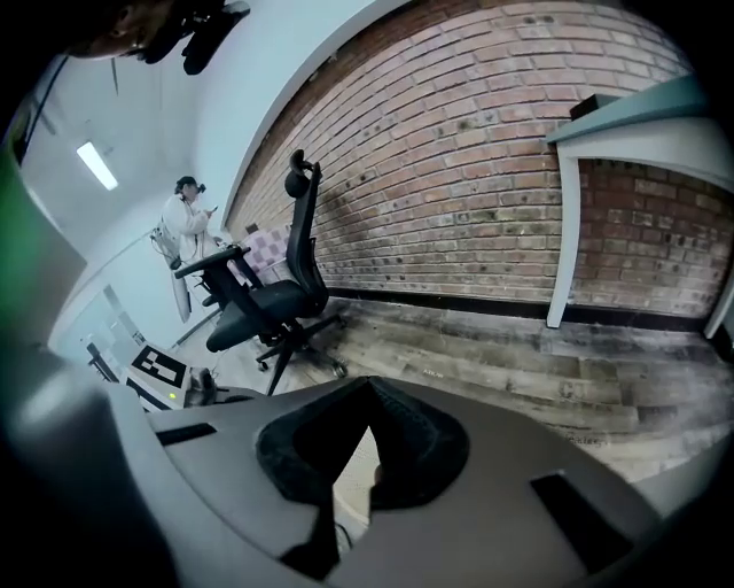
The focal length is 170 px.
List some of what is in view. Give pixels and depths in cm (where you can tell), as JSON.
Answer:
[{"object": "person", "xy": [187, 224]}, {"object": "chair", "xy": [270, 293], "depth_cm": 85.8}]

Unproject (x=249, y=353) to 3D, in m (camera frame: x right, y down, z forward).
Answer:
(-1.025, 0.518, 1.249)

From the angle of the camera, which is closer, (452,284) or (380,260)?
(452,284)

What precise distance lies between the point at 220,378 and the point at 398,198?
5.986ft

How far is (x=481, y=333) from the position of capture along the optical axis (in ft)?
2.352

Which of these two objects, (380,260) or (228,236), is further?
(228,236)

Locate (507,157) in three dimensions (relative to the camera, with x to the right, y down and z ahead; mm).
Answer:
(474, -463, 408)

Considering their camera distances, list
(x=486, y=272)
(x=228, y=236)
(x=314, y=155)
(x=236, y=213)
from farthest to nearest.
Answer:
(x=228, y=236) → (x=236, y=213) → (x=314, y=155) → (x=486, y=272)

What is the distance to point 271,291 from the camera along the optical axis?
2.917 feet

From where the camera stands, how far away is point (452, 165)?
1.762 feet

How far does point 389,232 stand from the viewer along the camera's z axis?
0.886 metres

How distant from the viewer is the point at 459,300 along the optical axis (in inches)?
33.68

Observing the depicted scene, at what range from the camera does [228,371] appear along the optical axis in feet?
3.697

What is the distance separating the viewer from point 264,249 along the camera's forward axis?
1154 mm

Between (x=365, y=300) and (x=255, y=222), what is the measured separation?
5.575 ft

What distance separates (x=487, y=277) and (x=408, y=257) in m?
0.409

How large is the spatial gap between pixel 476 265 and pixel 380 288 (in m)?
0.645

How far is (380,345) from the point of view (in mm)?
903
